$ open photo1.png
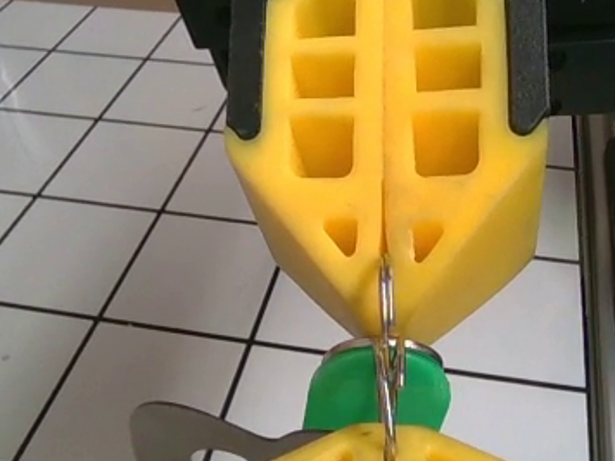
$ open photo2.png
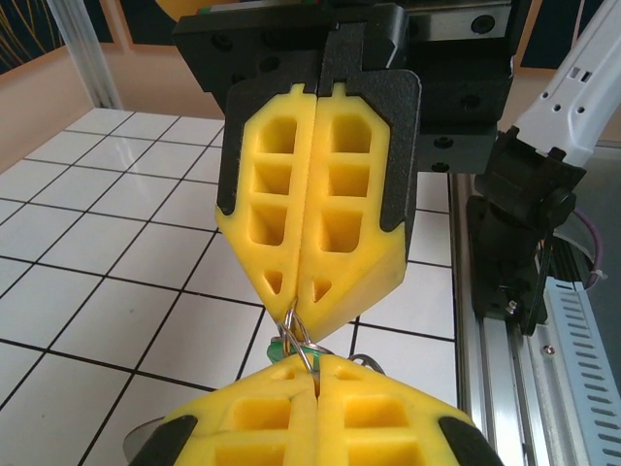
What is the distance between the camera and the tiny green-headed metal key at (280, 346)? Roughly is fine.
0.10 m
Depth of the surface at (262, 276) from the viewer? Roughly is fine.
0.10 m
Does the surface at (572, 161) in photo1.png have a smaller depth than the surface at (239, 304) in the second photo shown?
no
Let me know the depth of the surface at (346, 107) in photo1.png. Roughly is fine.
0.11 m
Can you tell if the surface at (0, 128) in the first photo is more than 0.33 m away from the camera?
yes
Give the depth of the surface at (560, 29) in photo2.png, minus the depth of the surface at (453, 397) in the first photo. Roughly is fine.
0.18 m
